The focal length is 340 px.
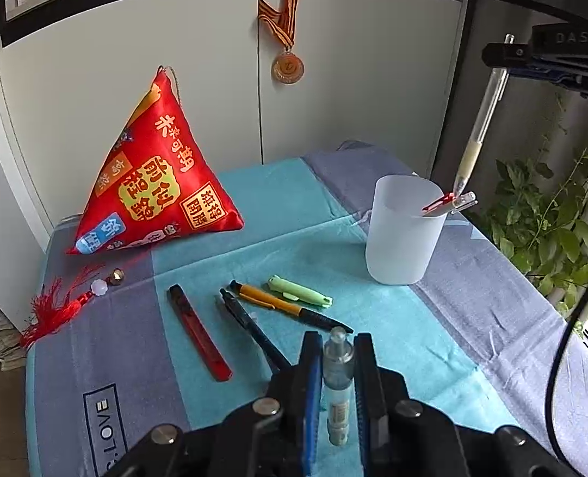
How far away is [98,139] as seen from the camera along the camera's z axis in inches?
21.85

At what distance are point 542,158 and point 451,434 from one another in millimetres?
670

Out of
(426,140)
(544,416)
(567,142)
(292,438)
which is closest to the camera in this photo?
(292,438)

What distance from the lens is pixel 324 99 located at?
698 millimetres

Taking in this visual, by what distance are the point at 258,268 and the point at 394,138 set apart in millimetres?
647

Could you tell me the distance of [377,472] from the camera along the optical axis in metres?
0.062

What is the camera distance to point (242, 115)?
655mm

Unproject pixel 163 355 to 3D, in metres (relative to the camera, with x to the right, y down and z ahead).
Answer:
(-0.123, 0.104, 0.279)

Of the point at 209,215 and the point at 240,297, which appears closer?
the point at 240,297

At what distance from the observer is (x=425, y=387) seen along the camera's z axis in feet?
0.811

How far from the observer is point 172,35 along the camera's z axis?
49.3 centimetres

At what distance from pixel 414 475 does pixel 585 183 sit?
29.67 inches

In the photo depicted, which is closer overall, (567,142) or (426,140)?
(567,142)

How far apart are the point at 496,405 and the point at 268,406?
0.832 ft

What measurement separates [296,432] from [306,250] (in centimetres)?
30.7

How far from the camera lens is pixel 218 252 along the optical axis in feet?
1.236

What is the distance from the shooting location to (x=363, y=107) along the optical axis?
0.744m

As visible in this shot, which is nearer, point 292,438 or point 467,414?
point 292,438

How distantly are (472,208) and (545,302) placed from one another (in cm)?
65.8

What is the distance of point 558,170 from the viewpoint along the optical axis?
548 mm

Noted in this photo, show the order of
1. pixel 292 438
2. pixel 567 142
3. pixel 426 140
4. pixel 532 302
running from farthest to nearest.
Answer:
1. pixel 426 140
2. pixel 567 142
3. pixel 532 302
4. pixel 292 438

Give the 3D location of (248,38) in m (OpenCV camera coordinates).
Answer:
(-0.099, -0.380, 0.551)

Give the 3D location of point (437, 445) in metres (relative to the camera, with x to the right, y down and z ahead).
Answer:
(0.030, 0.046, 0.058)
